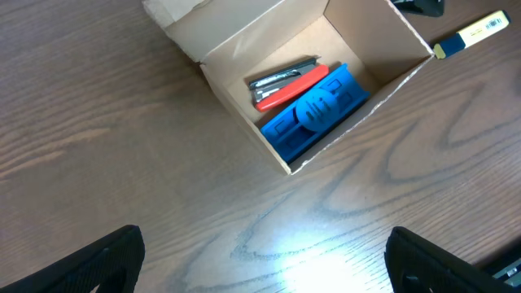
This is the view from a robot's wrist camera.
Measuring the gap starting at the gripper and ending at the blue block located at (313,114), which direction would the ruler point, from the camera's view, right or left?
Right.
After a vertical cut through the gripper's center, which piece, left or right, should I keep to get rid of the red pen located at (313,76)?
Left.
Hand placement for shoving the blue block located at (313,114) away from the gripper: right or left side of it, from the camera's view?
Left.
